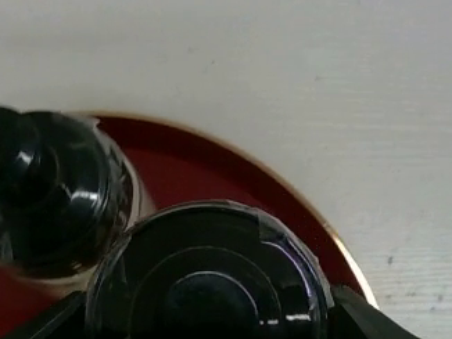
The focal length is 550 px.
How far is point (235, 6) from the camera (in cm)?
32.6
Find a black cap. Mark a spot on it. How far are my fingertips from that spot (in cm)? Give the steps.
Where the fingertips would meet: pixel (211, 302), depth: about 14.9 cm
Black cap: pixel (210, 302), depth: about 11.8 cm
Forward = object depth - fingertip depth = 11.8 - 14.9 = -3.1 cm
Right of the fingertips: about 0.1 cm
Down from the fingertips: about -0.4 cm
Distance = sqrt(forward^2 + right^2 + down^2) = sqrt((-3.1)^2 + 0.1^2 + (-0.4)^2) = 3.1 cm
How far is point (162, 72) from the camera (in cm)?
31.6
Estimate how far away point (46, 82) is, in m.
0.317
